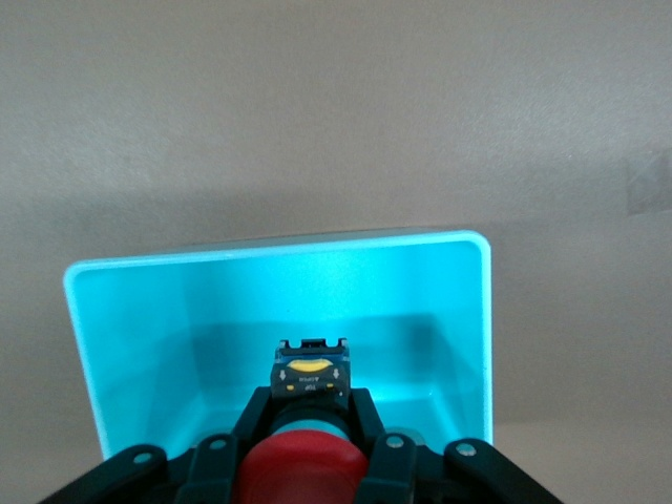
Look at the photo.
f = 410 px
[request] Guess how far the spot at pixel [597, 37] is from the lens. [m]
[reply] About 0.180 m
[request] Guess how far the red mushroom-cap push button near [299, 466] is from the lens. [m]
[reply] About 0.100 m
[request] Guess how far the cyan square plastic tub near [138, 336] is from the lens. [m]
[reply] About 0.169 m
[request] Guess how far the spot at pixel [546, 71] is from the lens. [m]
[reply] About 0.184 m
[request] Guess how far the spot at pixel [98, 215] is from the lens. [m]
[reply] About 0.202 m
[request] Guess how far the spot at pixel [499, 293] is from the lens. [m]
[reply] About 0.204 m
